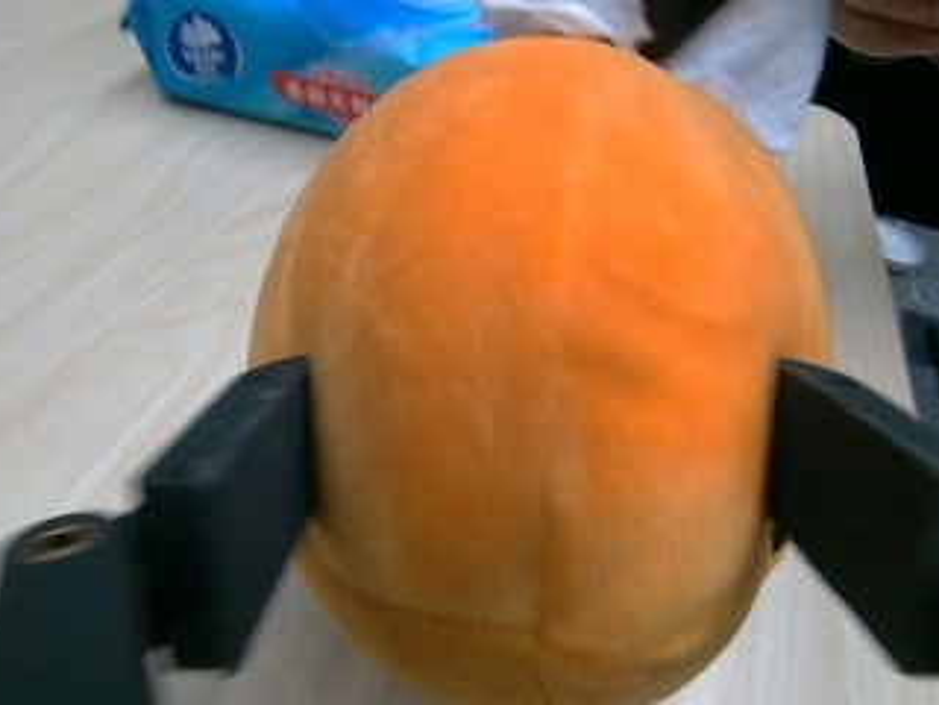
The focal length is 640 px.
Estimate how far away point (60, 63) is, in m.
0.309
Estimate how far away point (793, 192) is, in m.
0.317
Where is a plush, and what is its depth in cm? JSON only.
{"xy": [544, 289], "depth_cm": 7.4}
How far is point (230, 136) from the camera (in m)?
0.283
